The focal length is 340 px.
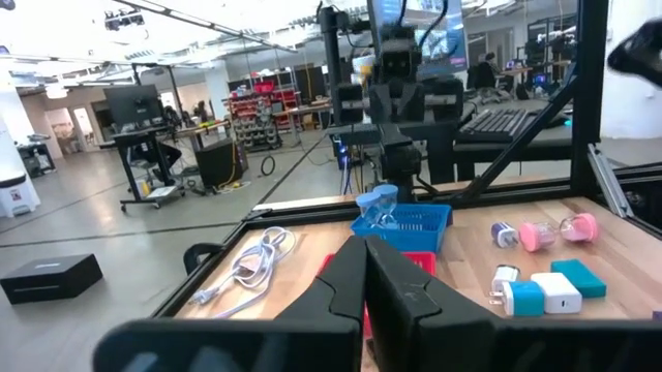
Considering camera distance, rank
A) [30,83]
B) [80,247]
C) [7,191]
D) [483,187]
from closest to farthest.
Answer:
1. [483,187]
2. [80,247]
3. [7,191]
4. [30,83]

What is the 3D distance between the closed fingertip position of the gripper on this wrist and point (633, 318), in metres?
0.437

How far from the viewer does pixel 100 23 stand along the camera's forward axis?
14.903ft

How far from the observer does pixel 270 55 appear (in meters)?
4.993

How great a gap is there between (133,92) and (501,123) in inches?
146.11

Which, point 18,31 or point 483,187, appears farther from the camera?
point 18,31

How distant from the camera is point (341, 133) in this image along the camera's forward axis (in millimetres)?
1139

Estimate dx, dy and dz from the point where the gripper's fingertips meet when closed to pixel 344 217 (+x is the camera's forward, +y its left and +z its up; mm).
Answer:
(639, -14, -44)

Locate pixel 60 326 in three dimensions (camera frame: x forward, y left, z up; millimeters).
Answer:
(2001, 1652, -827)

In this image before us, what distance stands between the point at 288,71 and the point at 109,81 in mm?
2630

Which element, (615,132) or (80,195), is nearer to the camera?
(615,132)

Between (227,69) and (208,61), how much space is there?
0.914 ft

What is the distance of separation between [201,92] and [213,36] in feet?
2.735

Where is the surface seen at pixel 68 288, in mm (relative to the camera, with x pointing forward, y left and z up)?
(2305, 1846, -694)

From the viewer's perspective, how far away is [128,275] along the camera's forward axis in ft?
8.164

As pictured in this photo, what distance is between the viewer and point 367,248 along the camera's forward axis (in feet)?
0.303

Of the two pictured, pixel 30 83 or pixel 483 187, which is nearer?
pixel 483 187

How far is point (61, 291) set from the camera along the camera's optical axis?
232.0cm

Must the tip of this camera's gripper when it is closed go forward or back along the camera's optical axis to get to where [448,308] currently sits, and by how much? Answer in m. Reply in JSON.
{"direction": "back", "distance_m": 0.049}

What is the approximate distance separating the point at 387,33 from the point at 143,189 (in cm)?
438.2

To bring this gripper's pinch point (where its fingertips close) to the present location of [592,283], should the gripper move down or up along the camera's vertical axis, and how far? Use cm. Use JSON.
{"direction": "down", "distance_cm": 9.4}

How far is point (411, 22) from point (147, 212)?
12.501 ft

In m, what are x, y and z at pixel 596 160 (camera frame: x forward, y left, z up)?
(0.618, -0.489, 0.053)

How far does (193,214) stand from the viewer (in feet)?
11.689

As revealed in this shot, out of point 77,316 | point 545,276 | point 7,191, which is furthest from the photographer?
point 7,191

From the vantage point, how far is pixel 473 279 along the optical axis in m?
0.467

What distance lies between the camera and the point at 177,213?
12.073 feet
